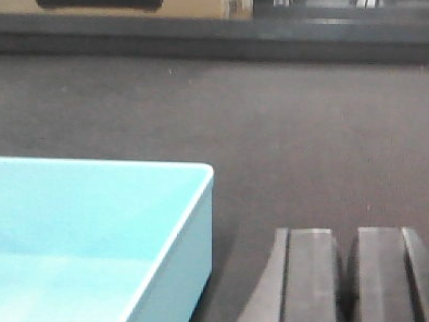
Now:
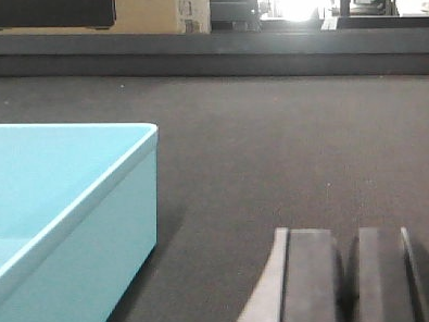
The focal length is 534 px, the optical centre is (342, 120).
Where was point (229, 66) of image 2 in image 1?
[272, 52]
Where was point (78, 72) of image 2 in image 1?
[128, 53]
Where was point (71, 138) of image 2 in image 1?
[135, 177]
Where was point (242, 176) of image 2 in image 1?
[287, 192]
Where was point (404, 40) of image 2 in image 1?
out of view
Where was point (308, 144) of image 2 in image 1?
[349, 154]
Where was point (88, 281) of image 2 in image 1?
out of view
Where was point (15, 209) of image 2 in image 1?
[86, 234]
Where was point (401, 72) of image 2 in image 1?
out of view
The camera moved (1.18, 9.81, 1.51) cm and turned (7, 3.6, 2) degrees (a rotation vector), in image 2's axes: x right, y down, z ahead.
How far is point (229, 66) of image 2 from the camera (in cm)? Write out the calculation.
In image 1: (272, 52)
Lens distortion: small
Without the rotation = (272, 52) rotated by (-7, -3.6, -2) degrees = (237, 120)
Disparity in y = 120 - 66 = 54 px
Pixels from centre = 120 - 120 = 0 px
Depth = (focal length * move down - pixels from centre * move ahead) / disparity = (534 * 9.81 - 0 * 1.51) / 54 = (5238.54 - 0) / 54 = 5238.54 / 54 = 97.0 cm
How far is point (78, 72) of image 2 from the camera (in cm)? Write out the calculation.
In image 1: (128, 53)
Lens distortion: small
Without the rotation = (128, 53) rotated by (-7, -3.6, -2) degrees = (89, 126)
Disparity in y = 126 - 72 = 54 px
Pixels from centre = 126 - 120 = 6 px
Depth = (focal length * move down - pixels from centre * move ahead) / disparity = (534 * 9.81 - 6 * 1.51) / 54 = (5238.54 - 9.06) / 54 = 5229.48 / 54 = 96.8 cm
